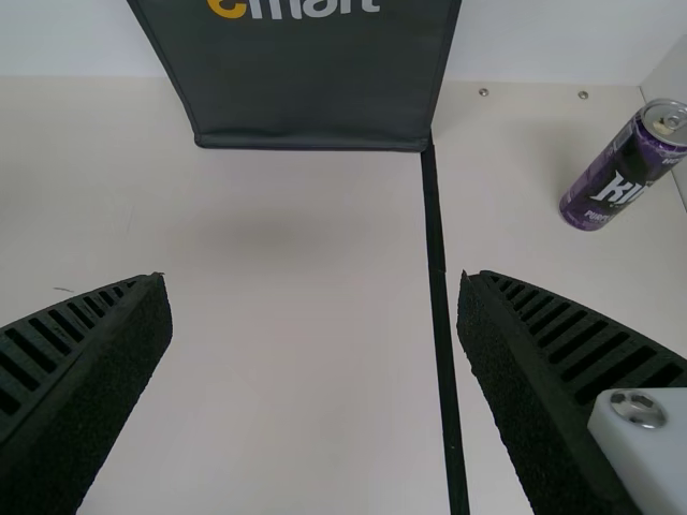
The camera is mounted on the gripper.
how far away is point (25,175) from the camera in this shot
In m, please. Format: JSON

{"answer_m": 0.516}

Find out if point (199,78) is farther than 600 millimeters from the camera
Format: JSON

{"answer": false}

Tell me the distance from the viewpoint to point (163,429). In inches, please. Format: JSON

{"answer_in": 15.6}

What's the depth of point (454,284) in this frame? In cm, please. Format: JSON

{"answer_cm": 46.3}

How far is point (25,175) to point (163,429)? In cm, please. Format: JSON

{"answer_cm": 36.7}

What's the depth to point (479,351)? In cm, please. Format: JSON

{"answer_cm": 10.1}

